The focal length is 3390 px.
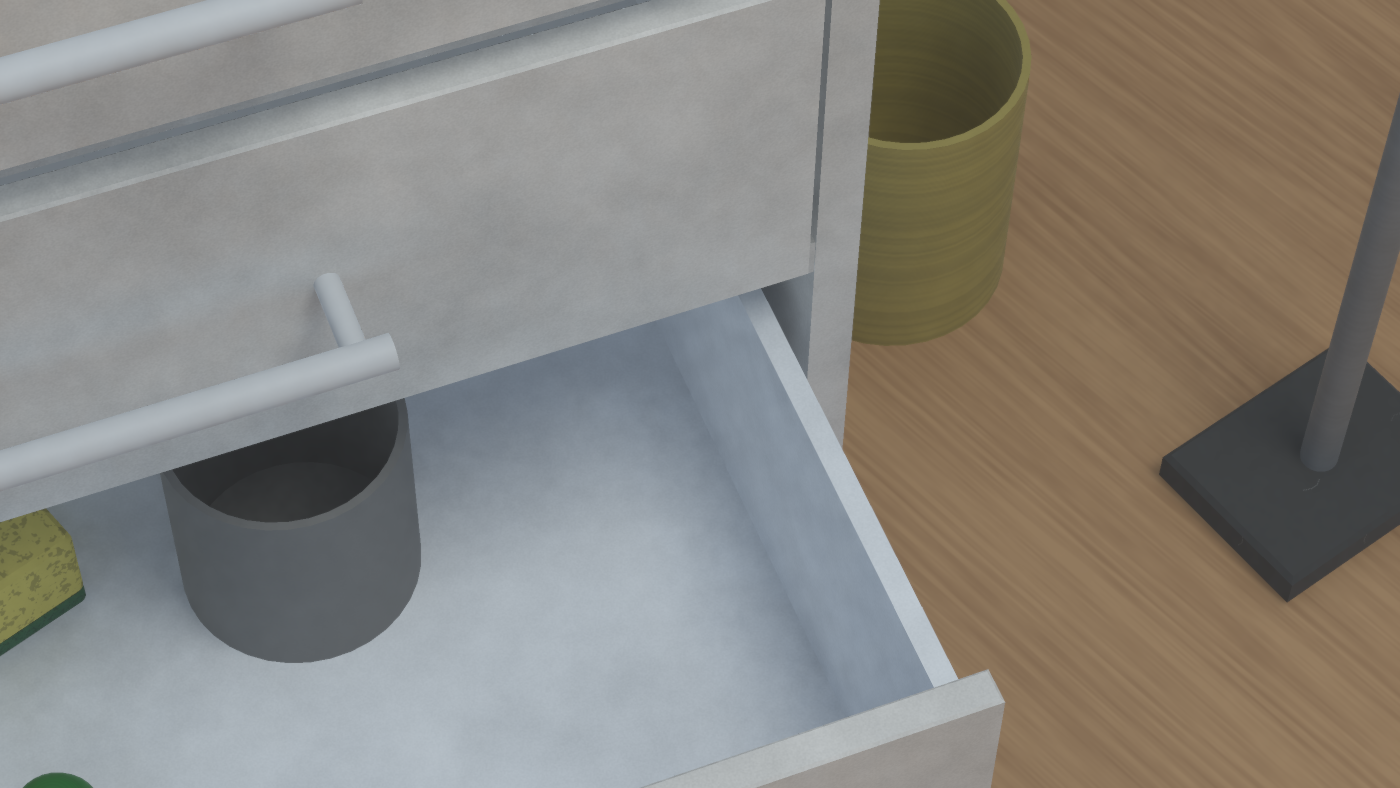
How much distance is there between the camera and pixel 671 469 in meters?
1.20

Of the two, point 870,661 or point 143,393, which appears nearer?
point 143,393

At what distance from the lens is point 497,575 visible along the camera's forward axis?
1.17 m

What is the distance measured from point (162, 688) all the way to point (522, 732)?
0.12 meters

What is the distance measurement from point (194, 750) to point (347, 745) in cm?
5.1

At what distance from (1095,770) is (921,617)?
0.471ft

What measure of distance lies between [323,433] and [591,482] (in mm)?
95

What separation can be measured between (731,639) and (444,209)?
0.25m

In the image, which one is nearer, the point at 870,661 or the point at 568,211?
the point at 568,211

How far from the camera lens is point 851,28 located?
0.98 m

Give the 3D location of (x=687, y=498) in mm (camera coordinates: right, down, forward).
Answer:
(-4, 37, 1188)

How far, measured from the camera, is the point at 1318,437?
1.19m

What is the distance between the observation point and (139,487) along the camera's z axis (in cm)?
118.8

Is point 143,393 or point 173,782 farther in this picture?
point 173,782

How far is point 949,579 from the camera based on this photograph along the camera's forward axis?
3.908 ft

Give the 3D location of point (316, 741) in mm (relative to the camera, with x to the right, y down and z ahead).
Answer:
(-128, 116, 1130)

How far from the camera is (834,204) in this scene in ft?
3.45

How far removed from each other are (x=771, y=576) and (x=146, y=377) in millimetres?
279

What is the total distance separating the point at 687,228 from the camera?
101.2 centimetres

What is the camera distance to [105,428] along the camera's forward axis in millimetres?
930

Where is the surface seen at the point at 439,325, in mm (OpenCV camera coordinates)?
(-77, -20, 1003)
